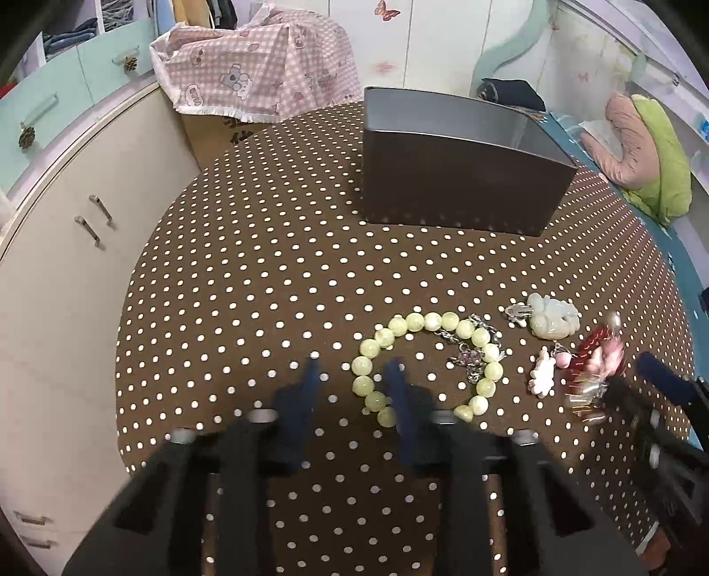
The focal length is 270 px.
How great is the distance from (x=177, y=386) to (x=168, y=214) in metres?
0.16

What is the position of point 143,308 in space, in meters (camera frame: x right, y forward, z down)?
(-0.149, 0.150, 0.008)

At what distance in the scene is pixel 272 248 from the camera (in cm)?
17.4

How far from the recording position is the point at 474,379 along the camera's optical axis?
12.8 centimetres

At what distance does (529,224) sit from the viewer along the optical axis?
17.2 cm

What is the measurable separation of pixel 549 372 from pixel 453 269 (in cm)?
8.7

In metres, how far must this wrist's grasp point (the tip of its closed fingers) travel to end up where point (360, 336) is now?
0.02

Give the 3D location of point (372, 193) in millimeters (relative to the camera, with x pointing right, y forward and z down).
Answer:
(10, 163, -65)

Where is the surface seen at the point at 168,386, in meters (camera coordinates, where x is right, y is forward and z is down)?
(-0.108, 0.125, 0.051)

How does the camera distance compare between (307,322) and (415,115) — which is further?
(415,115)

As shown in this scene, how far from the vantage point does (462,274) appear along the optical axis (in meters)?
0.16

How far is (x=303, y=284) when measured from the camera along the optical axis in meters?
0.16

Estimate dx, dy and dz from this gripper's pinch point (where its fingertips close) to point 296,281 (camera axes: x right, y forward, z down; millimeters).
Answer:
(-35, 30, -44)

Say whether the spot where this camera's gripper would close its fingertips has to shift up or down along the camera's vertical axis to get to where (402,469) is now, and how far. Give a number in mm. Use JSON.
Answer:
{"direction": "down", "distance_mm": 45}

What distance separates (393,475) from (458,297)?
0.10 meters

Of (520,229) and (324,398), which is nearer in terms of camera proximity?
(324,398)

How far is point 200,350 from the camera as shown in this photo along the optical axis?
0.14m

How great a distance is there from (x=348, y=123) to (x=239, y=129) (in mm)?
708

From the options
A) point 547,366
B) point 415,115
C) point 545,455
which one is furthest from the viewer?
point 415,115

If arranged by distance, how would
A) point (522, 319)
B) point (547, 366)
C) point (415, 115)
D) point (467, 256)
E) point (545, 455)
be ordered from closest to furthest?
point (545, 455) < point (547, 366) < point (522, 319) < point (467, 256) < point (415, 115)

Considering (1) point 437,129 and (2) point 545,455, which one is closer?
(2) point 545,455

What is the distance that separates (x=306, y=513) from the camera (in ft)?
0.32

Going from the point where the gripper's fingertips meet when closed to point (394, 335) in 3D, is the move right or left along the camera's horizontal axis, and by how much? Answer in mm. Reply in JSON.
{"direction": "right", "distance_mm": 20}

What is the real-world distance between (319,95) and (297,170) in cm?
79.4

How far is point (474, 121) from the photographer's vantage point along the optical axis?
7.39 inches

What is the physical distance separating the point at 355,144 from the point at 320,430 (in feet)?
0.82

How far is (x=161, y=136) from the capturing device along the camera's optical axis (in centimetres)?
60.3
